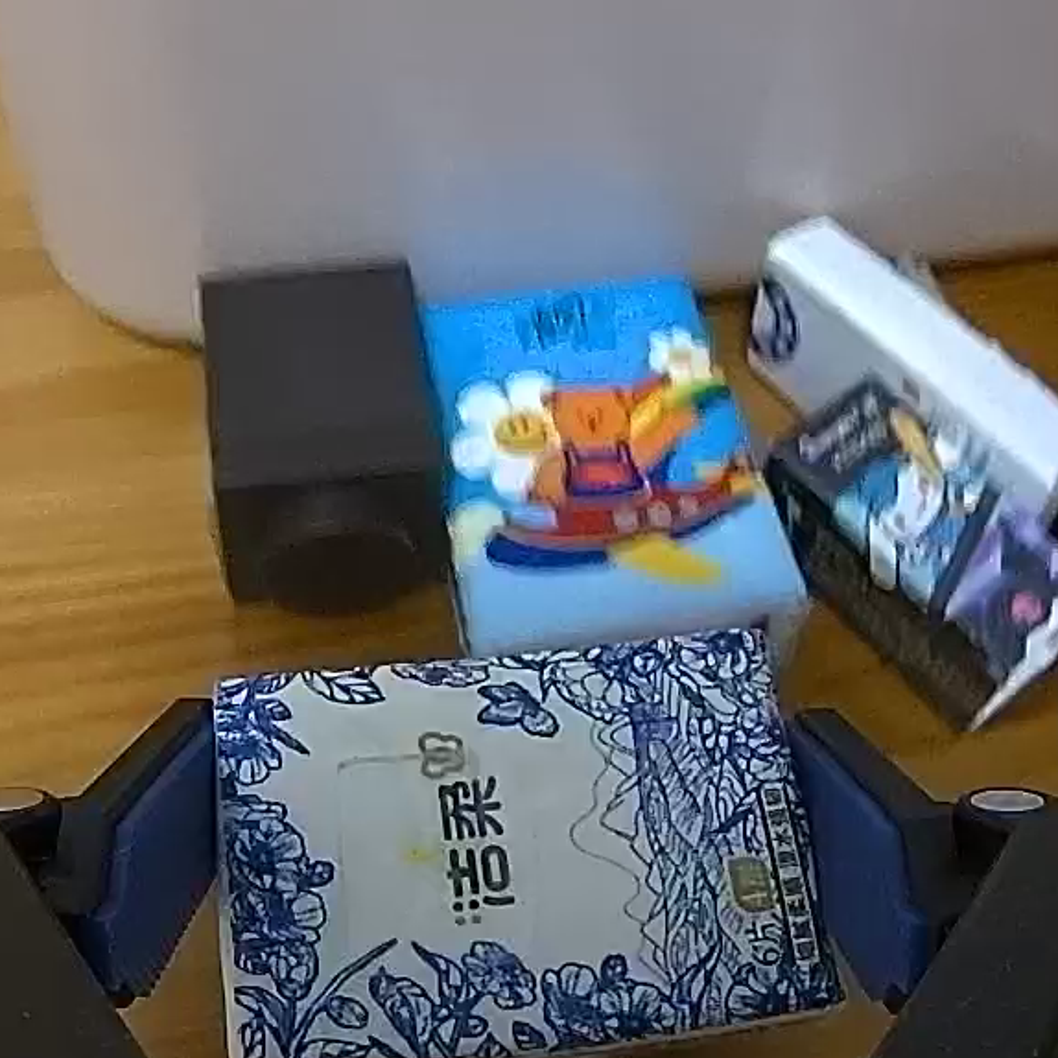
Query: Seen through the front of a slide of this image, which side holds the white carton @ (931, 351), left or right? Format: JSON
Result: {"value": "right"}
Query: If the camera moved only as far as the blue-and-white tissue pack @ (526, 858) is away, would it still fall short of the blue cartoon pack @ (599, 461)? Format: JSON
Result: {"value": "yes"}
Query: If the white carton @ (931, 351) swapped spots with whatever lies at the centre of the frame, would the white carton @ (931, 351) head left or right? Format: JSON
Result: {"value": "left"}
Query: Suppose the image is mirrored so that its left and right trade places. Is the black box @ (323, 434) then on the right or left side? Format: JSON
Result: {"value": "right"}
